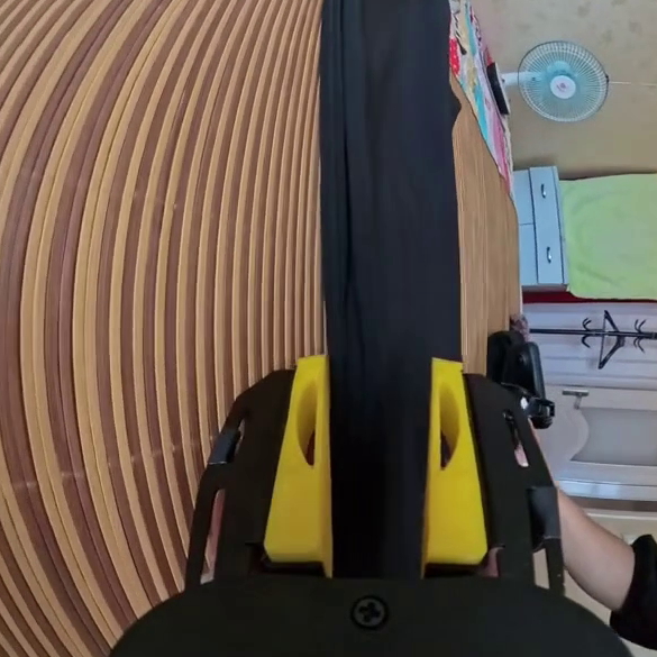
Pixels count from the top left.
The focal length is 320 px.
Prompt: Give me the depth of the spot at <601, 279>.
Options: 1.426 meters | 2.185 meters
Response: 2.185 meters

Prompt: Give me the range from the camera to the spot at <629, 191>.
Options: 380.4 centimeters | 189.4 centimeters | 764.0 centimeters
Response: 189.4 centimeters

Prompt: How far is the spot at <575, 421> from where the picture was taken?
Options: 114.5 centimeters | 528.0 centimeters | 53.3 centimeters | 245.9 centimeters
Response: 245.9 centimeters

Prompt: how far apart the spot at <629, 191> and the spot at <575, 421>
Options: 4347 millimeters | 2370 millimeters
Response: 2370 millimeters

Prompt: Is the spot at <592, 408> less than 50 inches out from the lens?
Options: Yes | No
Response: No

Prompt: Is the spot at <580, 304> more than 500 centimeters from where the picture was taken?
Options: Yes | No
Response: No

